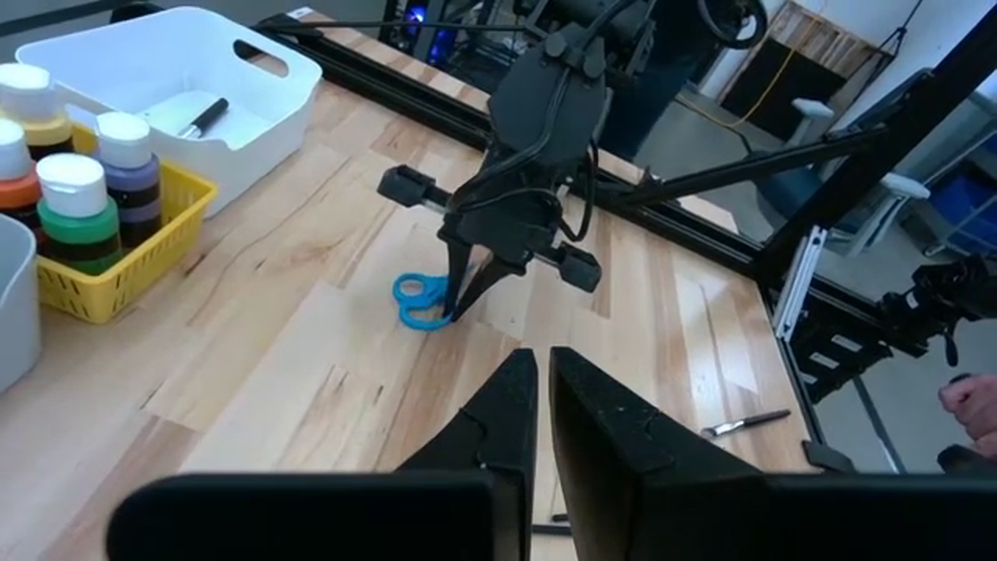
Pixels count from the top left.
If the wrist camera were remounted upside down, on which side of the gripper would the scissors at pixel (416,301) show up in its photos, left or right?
right
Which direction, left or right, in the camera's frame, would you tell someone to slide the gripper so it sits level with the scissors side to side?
left
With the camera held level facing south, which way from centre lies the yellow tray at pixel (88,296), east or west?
east
